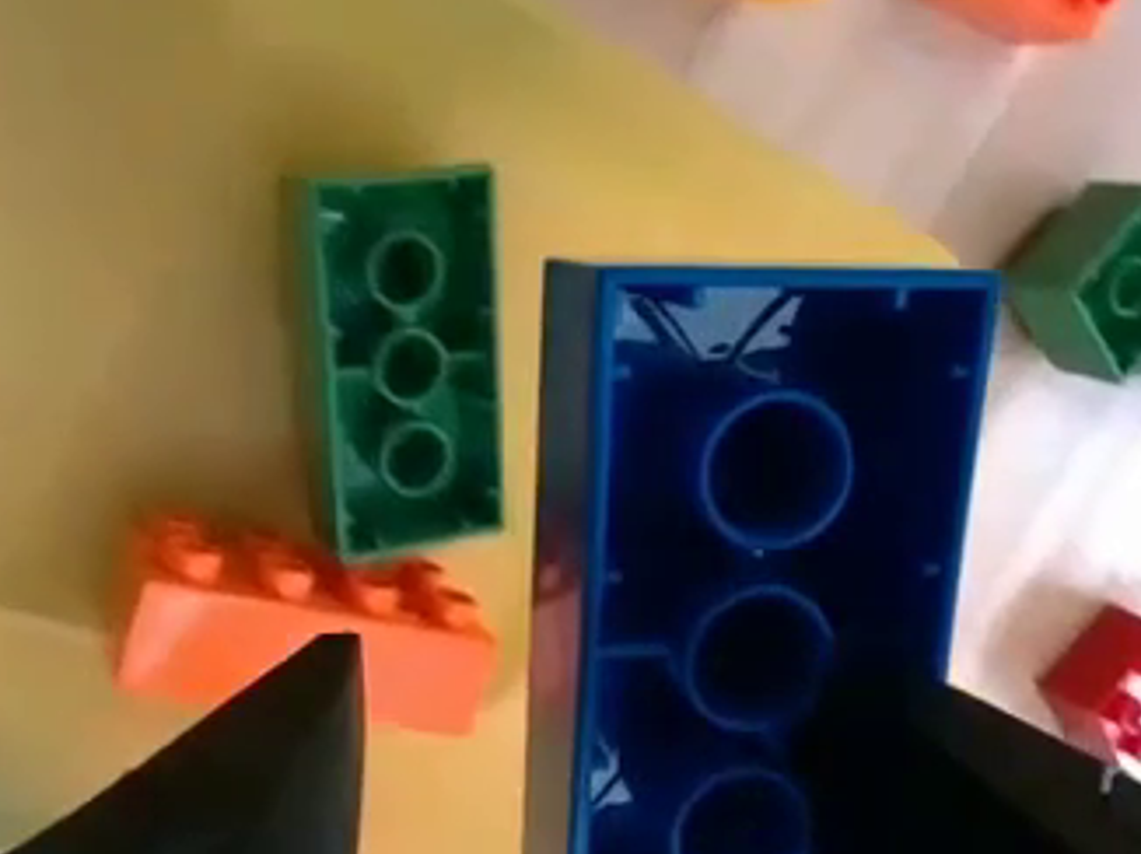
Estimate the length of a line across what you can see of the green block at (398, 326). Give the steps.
Actual size ≈ 6.3 cm
Edges: (392, 175), (408, 553)
Size in pixels = √((408 - 392)² + (553 - 175)²) = 378 px
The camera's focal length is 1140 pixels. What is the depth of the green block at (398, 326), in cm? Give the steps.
Depth = focal length · actual size / size in pixels = 1140 · 6.3 / 378 = 19.0 cm
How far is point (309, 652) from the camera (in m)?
0.098
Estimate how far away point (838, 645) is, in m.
0.095
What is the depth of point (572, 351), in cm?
9.1
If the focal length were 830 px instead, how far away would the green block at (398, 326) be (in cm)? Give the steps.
Depth = focal length · actual size / size in pixels = 830 · 6.3 / 378 = 13.8 cm
